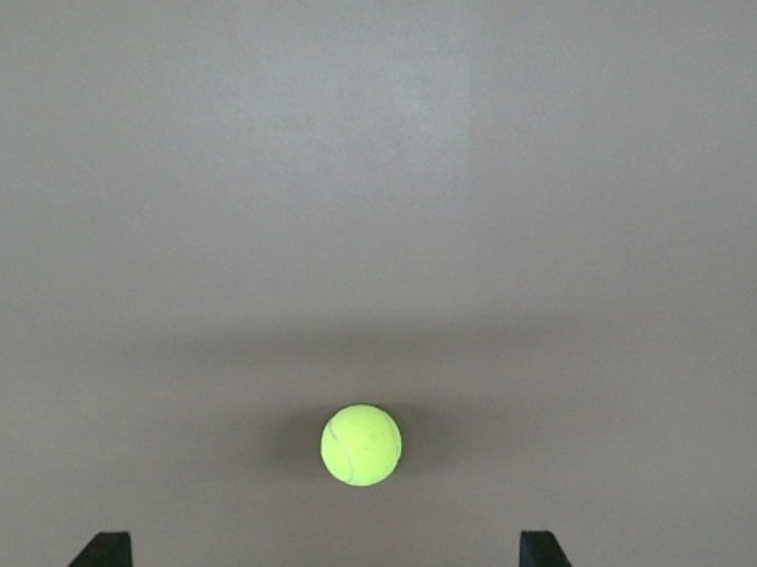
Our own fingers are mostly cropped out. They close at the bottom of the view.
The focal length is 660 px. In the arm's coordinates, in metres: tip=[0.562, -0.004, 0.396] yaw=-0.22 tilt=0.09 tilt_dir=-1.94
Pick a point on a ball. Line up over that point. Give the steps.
Ball: at (361, 440)
Spot straight below the gripper: (363, 291)
Gap right in the image ≈ -0.003 m
Gap up in the image ≈ -0.107 m
Image right, in the arm's axes = (cos(yaw), sin(yaw)) = (cos(-0.22), sin(-0.22)) = (0.976, -0.218)
Image up, in the arm's axes = (-sin(yaw), cos(yaw)) = (0.218, 0.976)
Move = gap right · image right + gap up · image up = -0.003 · (0.976, -0.218) + (-0.107) · (0.218, 0.976) = (-0.026, -0.104) m
Target = tip + move = (0.562, -0.004) + (-0.026, -0.104) = (0.536, -0.108) m
Distance to move = √((-0.026)² + (-0.104)²) = 0.107 m
Lined up before the move (within 0.02 m)? 0.107 ≥ 0.02, so no
